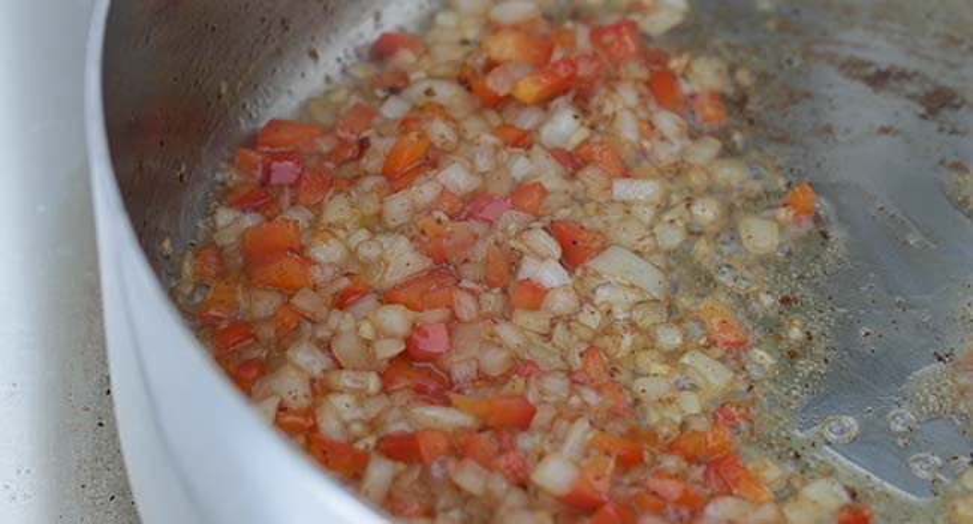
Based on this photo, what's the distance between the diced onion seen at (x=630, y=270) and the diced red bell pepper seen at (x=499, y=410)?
5.2 cm

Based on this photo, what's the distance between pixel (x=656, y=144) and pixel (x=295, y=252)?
8.0 cm

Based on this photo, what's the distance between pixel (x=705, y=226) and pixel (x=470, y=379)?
6.7 cm

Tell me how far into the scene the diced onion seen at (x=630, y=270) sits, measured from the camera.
45.0 cm

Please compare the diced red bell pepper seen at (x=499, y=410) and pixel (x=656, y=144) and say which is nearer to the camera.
The diced red bell pepper seen at (x=499, y=410)

